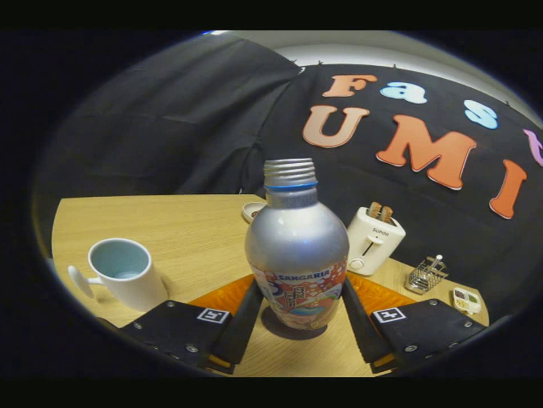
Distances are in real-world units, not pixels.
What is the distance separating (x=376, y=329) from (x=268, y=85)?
1.090m

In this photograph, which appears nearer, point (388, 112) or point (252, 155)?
point (388, 112)

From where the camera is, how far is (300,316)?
113 mm

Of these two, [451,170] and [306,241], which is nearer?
[306,241]

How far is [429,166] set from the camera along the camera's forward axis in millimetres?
505

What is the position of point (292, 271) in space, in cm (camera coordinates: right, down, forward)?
(1.0, 4.1, 9.2)

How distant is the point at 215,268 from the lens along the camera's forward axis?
30.3cm

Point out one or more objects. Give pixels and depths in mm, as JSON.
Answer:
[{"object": "bottle", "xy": [297, 249], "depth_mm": 91}, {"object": "wooden table", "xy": [185, 226], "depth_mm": 405}]

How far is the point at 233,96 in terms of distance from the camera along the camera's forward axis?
2.346ft

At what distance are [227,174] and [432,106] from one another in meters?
1.038

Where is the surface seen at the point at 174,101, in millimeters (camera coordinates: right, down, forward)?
(-420, -480, 571)

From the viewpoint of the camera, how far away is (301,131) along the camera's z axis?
875 millimetres

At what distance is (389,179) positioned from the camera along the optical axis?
0.623m

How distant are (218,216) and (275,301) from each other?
441 millimetres

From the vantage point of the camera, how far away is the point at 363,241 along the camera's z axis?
1.287 ft

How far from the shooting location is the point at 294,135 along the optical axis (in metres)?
0.902

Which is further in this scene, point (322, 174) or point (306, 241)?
point (322, 174)

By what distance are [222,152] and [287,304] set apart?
0.849 meters
